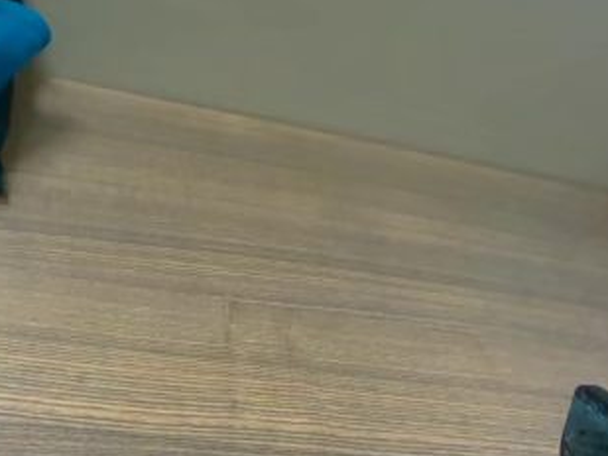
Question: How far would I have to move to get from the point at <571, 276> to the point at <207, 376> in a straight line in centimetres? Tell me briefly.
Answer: 35.1 centimeters or so.

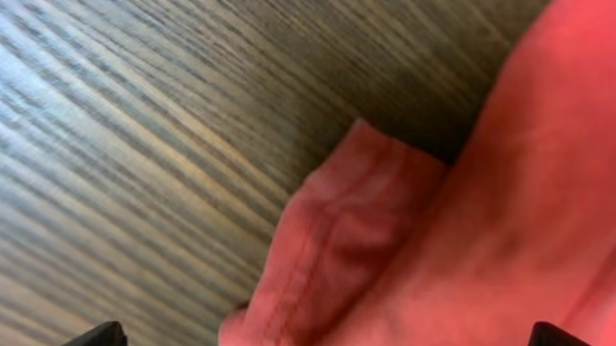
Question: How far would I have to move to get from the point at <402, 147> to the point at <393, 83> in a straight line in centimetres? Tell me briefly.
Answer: 1.7 centimeters or so.

